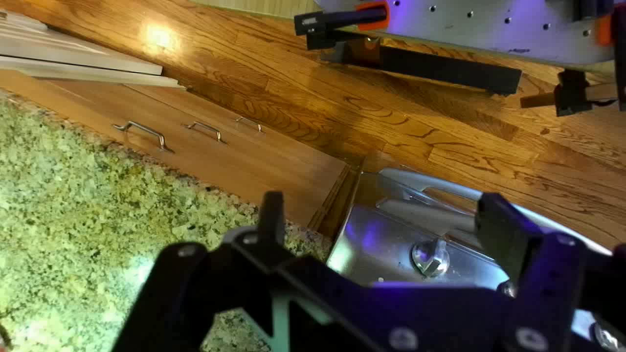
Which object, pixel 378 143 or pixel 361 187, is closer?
pixel 361 187

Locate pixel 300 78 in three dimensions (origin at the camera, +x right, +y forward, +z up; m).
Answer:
(-0.061, 1.496, 0.412)

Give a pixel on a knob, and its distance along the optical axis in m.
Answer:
(430, 257), 0.476 m

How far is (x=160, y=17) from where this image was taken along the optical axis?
1.565m

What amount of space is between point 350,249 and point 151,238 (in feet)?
0.996

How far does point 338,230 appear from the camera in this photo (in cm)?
53.8

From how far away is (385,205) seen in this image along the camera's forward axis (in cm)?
56.2

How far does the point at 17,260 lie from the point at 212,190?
0.373 meters

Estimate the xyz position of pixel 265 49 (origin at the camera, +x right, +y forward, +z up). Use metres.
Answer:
(-0.207, 1.506, 0.538)

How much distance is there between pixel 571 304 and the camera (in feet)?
0.272

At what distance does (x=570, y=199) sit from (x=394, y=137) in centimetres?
70.1

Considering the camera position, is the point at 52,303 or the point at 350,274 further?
the point at 52,303

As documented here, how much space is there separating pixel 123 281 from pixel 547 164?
1.440 m

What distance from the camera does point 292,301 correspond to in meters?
0.092

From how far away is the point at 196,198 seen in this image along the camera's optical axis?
0.525 metres

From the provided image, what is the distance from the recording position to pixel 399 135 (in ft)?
4.764

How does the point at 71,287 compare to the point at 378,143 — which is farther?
the point at 378,143

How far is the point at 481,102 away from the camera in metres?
1.371

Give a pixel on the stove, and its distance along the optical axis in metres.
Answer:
[374, 244], 0.497 metres

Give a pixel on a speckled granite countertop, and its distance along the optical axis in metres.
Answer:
(93, 210), 0.556 metres
